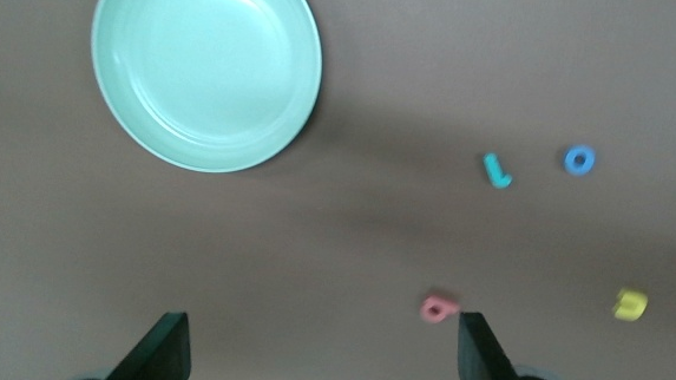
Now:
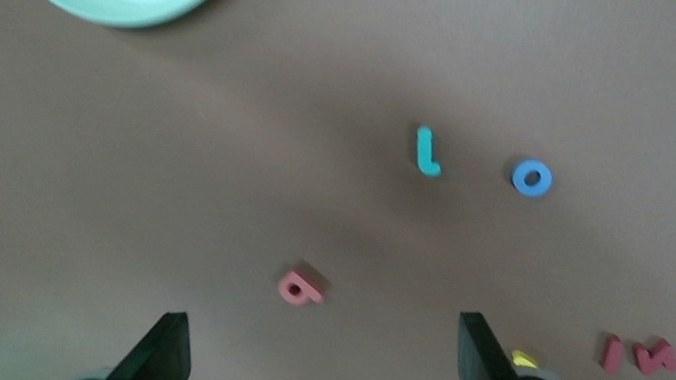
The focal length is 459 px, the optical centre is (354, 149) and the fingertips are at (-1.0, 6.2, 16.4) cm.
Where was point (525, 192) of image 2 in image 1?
[578, 173]
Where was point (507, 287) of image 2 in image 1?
[594, 244]
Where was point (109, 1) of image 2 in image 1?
[233, 154]
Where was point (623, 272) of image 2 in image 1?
out of view
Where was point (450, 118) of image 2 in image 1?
[503, 141]
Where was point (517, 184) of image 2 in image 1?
[569, 170]
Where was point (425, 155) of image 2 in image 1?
[496, 174]
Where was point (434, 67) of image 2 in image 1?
[479, 110]
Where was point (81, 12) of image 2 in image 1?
[219, 169]
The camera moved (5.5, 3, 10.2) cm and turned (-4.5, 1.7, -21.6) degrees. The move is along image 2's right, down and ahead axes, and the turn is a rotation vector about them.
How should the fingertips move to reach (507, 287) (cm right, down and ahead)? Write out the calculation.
Match in image 1: (594, 244)
Lens distortion: small
Without the rotation = (594, 244) rotated by (4.5, -1.7, 21.6) degrees = (529, 283)
Parallax in x = 529 - 507 = 22 px
Pixels from centre = 529 - 354 = 175 px
Depth = (focal length × move right - pixels from centre × move ahead) / parallax = (459 × 5.5 - 175 × 10.2) / 22 = (2524.5 - 1785) / 22 = 739.5 / 22 = 33.6 cm
Right of the camera = (x - centre x) × depth / focal length = (507 - 354) × 33.6 / 459 = 11.2 cm
Down from the camera = (y - centre y) × depth / focal length = (287 - 149) × 33.6 / 459 = 10.1 cm
From the fingertips = (right, down, depth) - fingertips = (11.2, 10.1, 33.6) - (-1.0, 6.2, 16.4) = (12.2, 3.9, 17.2) cm
Between the fingers? no
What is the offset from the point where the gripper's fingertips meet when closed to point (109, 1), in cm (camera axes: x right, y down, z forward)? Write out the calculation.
Match in image 1: (233, 154)
Lens distortion: small
Without the rotation = (233, 154) rotated by (4.5, -1.7, 21.6) degrees = (231, 70)
Parallax in x = 231 - 109 = 122 px
Pixels from centre = 231 - 354 = -123 px
Depth = (focal length × move right - pixels from centre × move ahead) / parallax = (459 × 5.5 - (-123) × 10.2) / 122 = (2524.5 - (-1254.6)) / 122 = 3779.1 / 122 = 31.0 cm
Right of the camera ≈ -16.8 cm
Down from the camera ≈ -10.0 cm
From the fingertips = (right, down, depth) - fingertips = (-16.8, -10.0, 31.0) - (-1.0, 6.2, 16.4) = (-15.8, -16.2, 14.6) cm
Between the fingers? no
